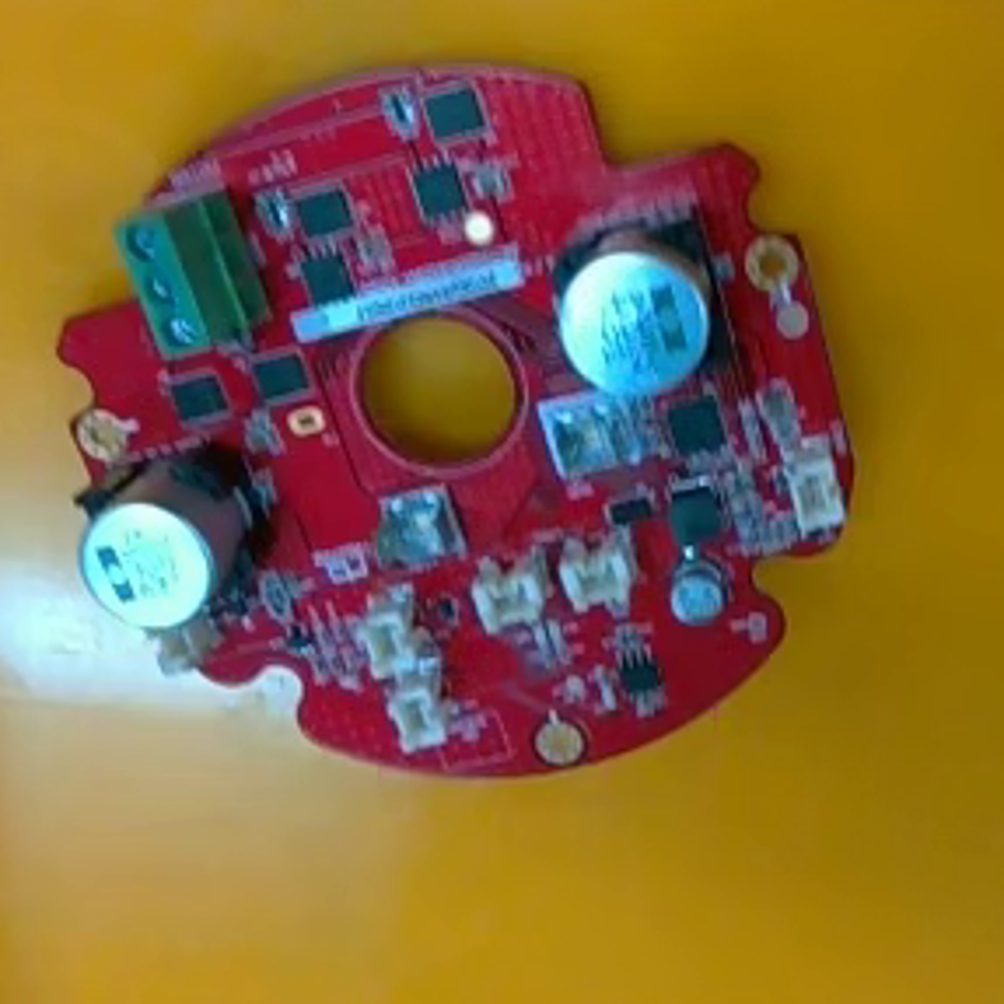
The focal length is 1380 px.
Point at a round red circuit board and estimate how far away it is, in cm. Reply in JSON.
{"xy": [453, 418], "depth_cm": 16.9}
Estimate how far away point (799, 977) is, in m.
0.227
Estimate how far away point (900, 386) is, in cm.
17.3
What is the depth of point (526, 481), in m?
0.167
